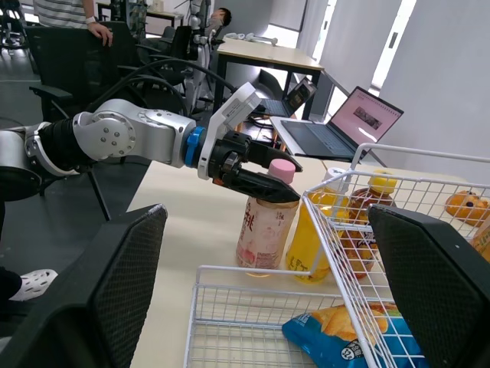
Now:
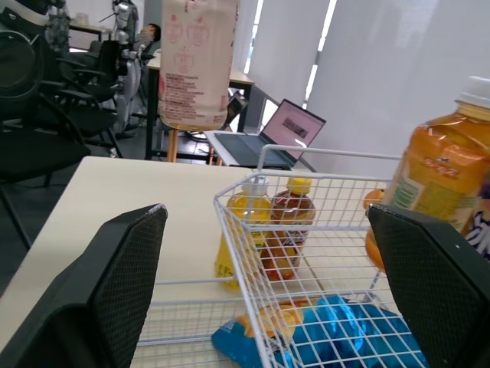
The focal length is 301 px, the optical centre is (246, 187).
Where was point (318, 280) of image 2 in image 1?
hidden
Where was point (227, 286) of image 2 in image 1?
[297, 279]
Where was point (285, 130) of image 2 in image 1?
[355, 120]
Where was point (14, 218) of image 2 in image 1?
[98, 191]
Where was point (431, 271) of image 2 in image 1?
on the gripper
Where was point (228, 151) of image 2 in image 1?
[294, 139]
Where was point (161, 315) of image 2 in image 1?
[235, 299]
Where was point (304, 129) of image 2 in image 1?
[377, 120]
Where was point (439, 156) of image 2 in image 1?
out of view
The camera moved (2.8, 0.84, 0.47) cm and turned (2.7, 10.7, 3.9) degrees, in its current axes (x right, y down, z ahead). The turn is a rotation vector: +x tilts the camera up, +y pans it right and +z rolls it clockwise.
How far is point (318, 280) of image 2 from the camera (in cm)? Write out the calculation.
Same point in image 1: hidden, so can't triangulate
Depth ≈ 44.0 cm
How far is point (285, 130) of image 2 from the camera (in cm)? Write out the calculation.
Same point in image 1: (355, 120)
Lens distortion: small
With the camera's turn undone = (355, 120) rotated by (-2.7, -10.7, -3.9) degrees = (290, 133)
Parallax in x = 290 − 285 = 5 px, too small to triangulate
Depth ≈ 130.6 cm
